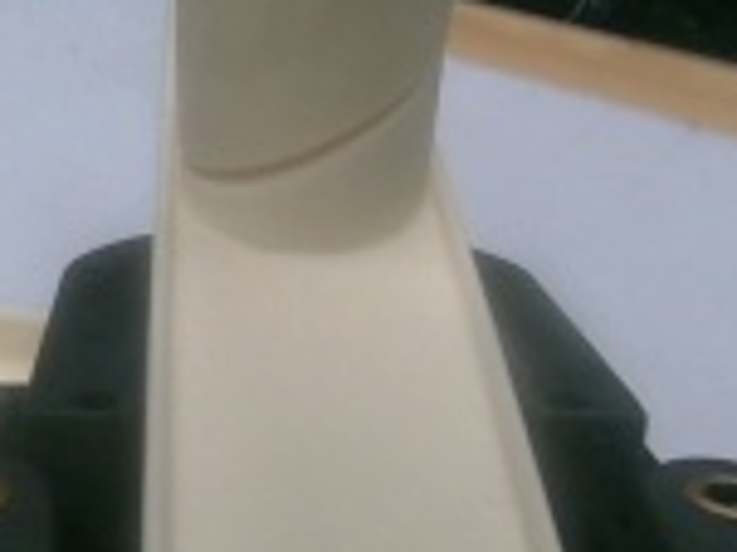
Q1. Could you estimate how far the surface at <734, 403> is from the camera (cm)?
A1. About 27.3 centimetres.

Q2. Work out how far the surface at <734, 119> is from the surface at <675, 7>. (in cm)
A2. About 155.0 centimetres.

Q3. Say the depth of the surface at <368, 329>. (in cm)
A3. About 9.0 centimetres.

